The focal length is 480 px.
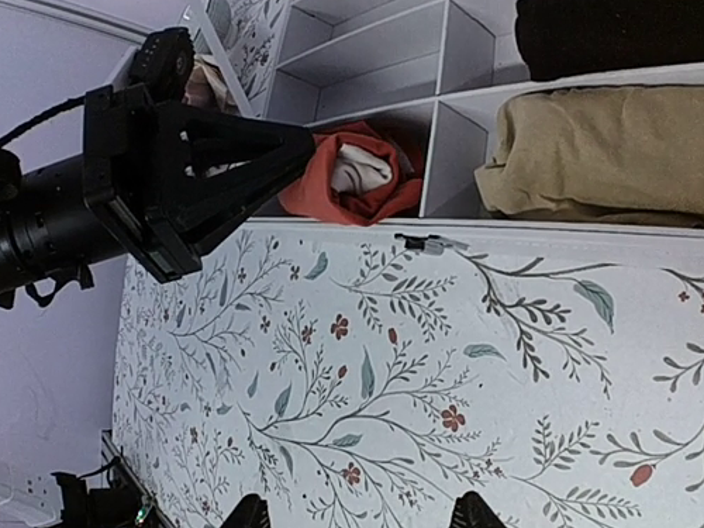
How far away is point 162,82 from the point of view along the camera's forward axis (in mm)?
242

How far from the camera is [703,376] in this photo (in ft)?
0.484

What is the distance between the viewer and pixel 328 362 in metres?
0.316

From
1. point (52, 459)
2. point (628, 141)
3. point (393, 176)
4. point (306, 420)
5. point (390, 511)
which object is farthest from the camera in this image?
point (52, 459)

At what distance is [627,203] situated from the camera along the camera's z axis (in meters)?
0.145

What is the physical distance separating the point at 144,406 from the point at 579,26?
2.095ft

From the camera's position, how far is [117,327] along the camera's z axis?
78.4cm

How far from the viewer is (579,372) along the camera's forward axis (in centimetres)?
18.9

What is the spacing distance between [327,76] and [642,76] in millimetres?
243

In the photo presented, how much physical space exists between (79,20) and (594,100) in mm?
875

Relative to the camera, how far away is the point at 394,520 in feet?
0.822

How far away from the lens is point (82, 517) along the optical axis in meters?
0.503

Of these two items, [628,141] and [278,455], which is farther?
[278,455]

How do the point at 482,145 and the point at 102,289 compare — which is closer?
the point at 482,145

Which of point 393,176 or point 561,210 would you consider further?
point 393,176

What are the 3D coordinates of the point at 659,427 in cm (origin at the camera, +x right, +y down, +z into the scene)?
(12.3, 6.5, 15.7)

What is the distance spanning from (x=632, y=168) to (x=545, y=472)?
0.137 meters

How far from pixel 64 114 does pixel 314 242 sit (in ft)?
2.105

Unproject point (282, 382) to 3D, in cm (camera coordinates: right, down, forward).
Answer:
(-5.3, 8.9, 35.2)

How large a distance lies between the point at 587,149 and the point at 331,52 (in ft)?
0.667

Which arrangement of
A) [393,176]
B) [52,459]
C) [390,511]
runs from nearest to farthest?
[393,176]
[390,511]
[52,459]

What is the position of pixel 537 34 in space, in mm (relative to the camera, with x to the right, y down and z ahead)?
(69, -86, 157)

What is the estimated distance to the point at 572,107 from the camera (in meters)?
0.152
